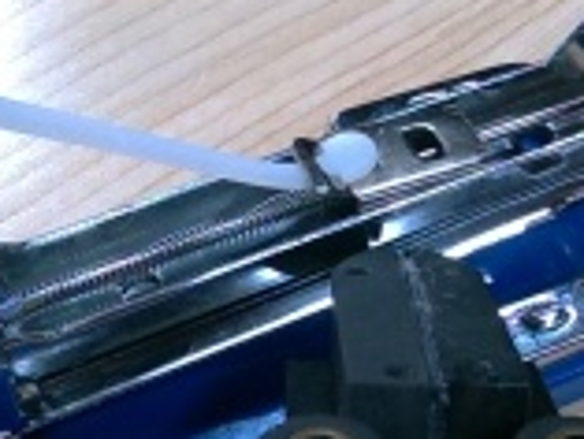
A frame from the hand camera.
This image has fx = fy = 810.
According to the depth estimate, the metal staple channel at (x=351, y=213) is 106 mm from the camera.
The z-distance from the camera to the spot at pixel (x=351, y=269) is 89 mm.
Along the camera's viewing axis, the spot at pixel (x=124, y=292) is 98 mm out.
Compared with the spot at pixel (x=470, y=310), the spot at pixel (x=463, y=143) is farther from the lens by 36 mm.
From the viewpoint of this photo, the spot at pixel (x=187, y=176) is 148 mm away.
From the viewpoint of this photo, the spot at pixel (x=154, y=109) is 161 mm away.
